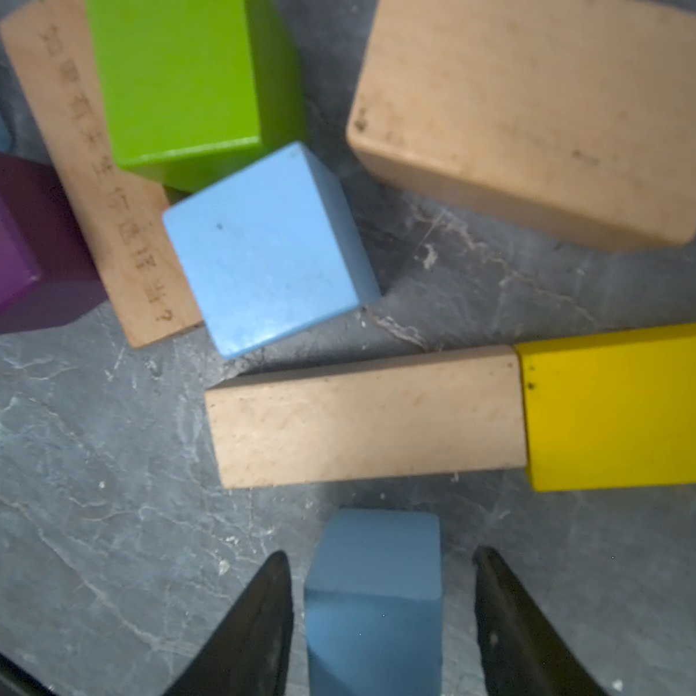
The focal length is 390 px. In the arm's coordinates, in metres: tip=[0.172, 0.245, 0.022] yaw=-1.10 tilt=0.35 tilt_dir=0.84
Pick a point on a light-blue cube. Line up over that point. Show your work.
Light-blue cube: pixel (372, 583)
Going straight down, the gripper lands at: (384, 568)
Error right in the picture: about -0.001 m
Error up in the picture: about 0.004 m
Picture right, in the arm's axes = (cos(yaw), sin(yaw)) = (cos(-1.10), sin(-1.10)) = (0.454, -0.891)
Picture up, in the arm's axes = (-sin(yaw), cos(yaw)) = (0.891, 0.454)
Move = error right * picture right + error up * picture up = -0.001 * (0.454, -0.891) + 0.004 * (0.891, 0.454) = (0.003, 0.003) m
New position = tip + move = (0.172, 0.245) + (0.003, 0.003) = (0.175, 0.248) m
Distance to move = sqrt(0.003^2 + 0.003^2) = 0.004 m
Lined up to begin with (within 0.02 m)? 0.004 < 0.02, so yes
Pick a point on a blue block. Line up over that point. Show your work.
Blue block: pixel (264, 235)
Going straight down, the gripper lands at: (384, 568)
Error right in the picture: about -0.021 m
Error up in the picture: about 0.071 m
Picture right, in the arm's axes = (cos(yaw), sin(yaw)) = (cos(-1.10), sin(-1.10)) = (0.454, -0.891)
Picture up, in the arm's axes = (-sin(yaw), cos(yaw)) = (0.891, 0.454)
Move = error right * picture right + error up * picture up = -0.021 * (0.454, -0.891) + 0.071 * (0.891, 0.454) = (0.054, 0.051) m
New position = tip + move = (0.172, 0.245) + (0.054, 0.051) = (0.226, 0.296) m
Distance to move = sqrt(0.054^2 + 0.051^2) = 0.074 m
Lined up to begin with (within 0.02 m)? 0.074 >= 0.02, so no
